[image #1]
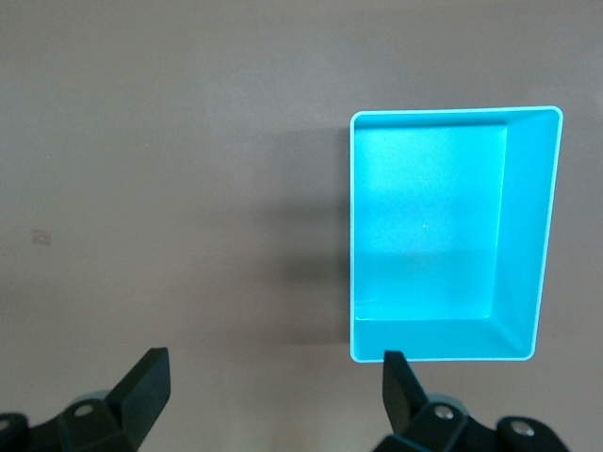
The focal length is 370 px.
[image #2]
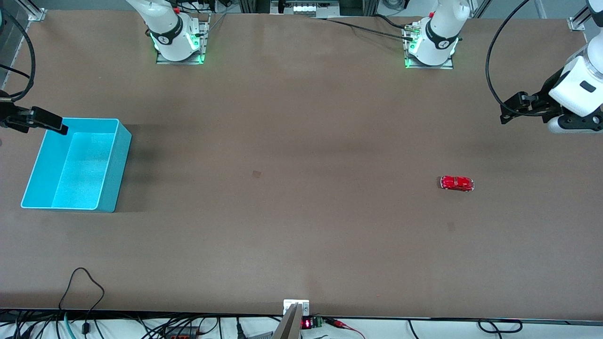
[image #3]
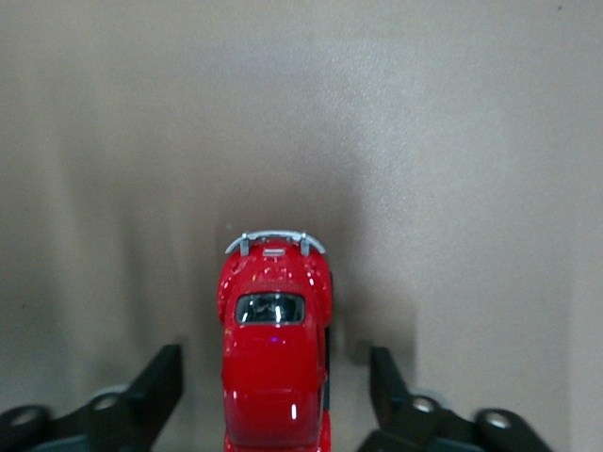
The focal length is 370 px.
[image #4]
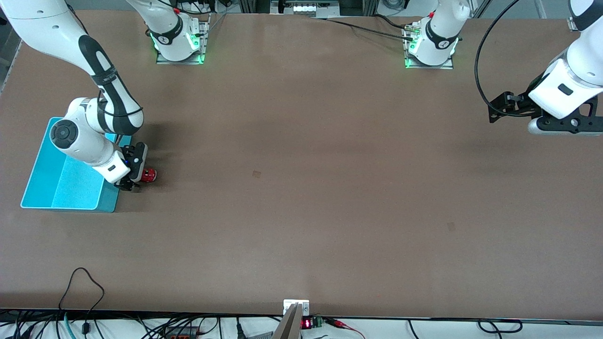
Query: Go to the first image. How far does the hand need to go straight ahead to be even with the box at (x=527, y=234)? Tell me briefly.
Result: Roughly 305 millimeters.
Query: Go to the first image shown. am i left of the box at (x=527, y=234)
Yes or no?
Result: Yes
